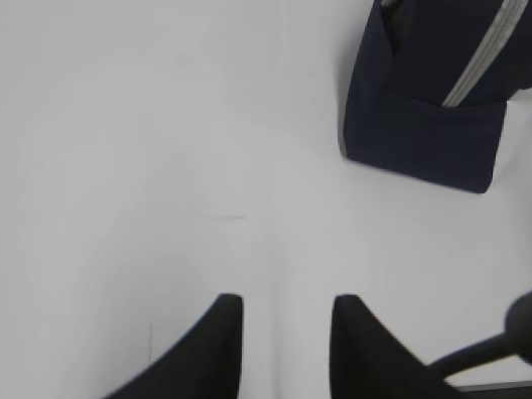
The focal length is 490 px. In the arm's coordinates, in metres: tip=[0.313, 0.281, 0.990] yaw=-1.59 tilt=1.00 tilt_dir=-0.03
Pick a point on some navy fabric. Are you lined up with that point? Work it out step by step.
Navy fabric: at (400, 130)
Where the gripper would land if lowered vertically: below the image
Gap right in the image ≈ 0.104 m
Gap up in the image ≈ 0.292 m
Image right, in the arm's axes = (cos(yaw), sin(yaw)) = (cos(-1.59), sin(-1.59)) = (-0.019, -1.000)
Image up, in the arm's axes = (-sin(yaw), cos(yaw)) = (1.000, -0.019)
Move = gap right × image right + gap up × image up = 0.104 × (-0.019, -1.000) + 0.292 × (1.000, -0.019) = (0.290, -0.110) m
New position = tip + move = (0.313, 0.281) + (0.290, -0.110) = (0.603, 0.171) m
Distance to move = √(0.290² + (-0.110)²) = 0.310 m
Lined up (within 0.02 m)? 0.310 ≥ 0.02, so no
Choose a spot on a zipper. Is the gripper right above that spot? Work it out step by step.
Zipper: at (508, 17)
Where the gripper would land if lowered vertically: below the image
Gap right in the image ≈ 0.153 m
Gap up in the image ≈ 0.278 m
Image right, in the arm's axes = (cos(yaw), sin(yaw)) = (cos(-1.59), sin(-1.59)) = (-0.019, -1.000)
Image up, in the arm's axes = (-sin(yaw), cos(yaw)) = (1.000, -0.019)
Move = gap right × image right + gap up × image up = 0.153 × (-0.019, -1.000) + 0.278 × (1.000, -0.019) = (0.275, -0.158) m
New position = tip + move = (0.313, 0.281) + (0.275, -0.158) = (0.588, 0.123) m
Distance to move = √(0.275² + (-0.158)²) = 0.317 m
Lined up (within 0.02 m)? 0.317 ≥ 0.02, so no
